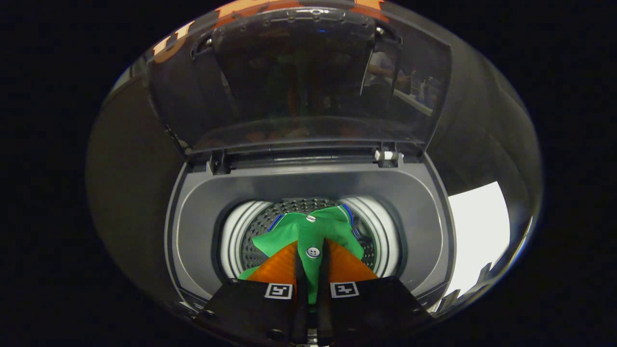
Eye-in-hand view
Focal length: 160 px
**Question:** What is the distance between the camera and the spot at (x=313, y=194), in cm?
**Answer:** about 23.3 centimetres

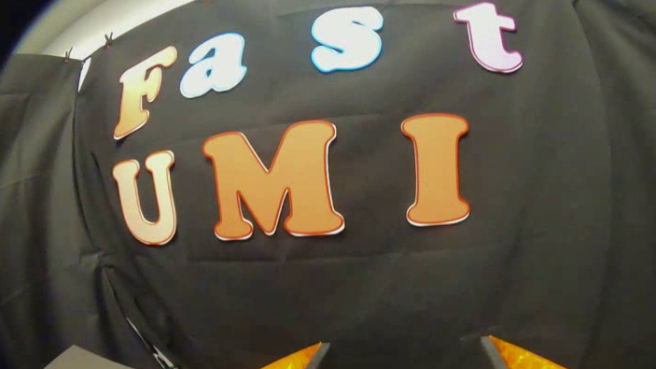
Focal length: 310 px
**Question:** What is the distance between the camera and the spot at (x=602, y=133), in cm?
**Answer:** about 63.3 centimetres

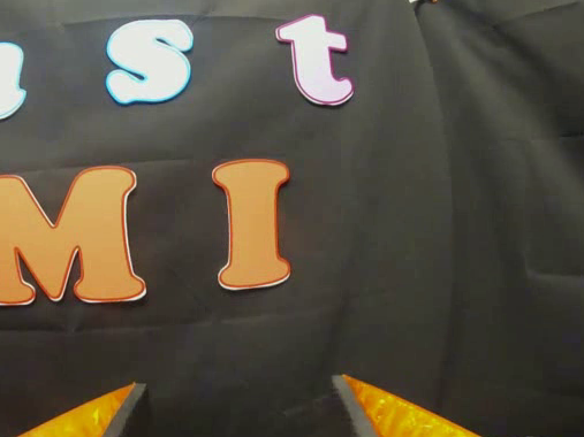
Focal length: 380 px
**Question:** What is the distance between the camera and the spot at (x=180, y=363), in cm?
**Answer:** about 77.7 centimetres

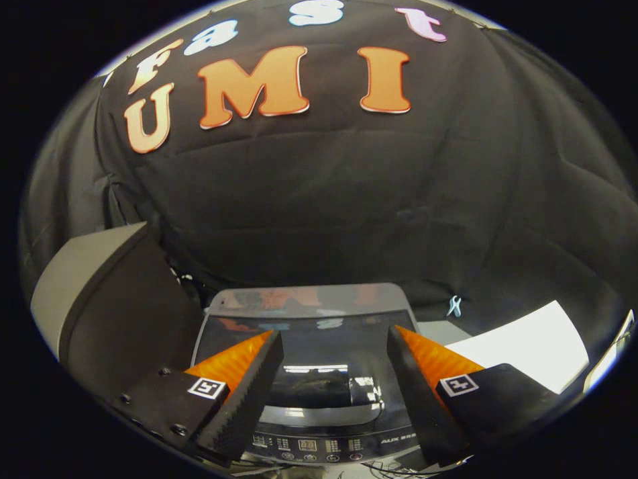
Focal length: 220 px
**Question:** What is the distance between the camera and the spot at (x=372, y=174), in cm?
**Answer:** about 69.8 centimetres

